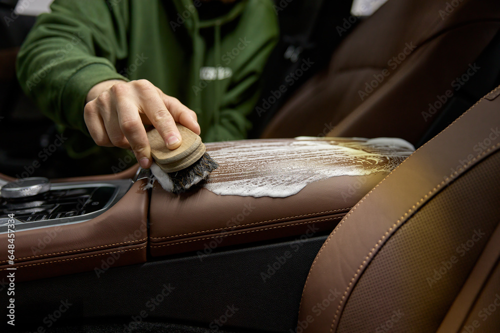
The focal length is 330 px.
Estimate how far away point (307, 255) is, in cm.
28.3
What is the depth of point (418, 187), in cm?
25.7
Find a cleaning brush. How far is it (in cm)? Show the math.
Position in the image: (180, 161)
Endpoints: (147, 138), (207, 175)
Span in the image = √((207 − 147)² + (175 − 138)²) = 70 px
Physical span ≈ 5.8 cm
Distance = focal length × physical span / span in the image = 330 × 5.8 / 70 = 27.3 cm
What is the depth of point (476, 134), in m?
0.254
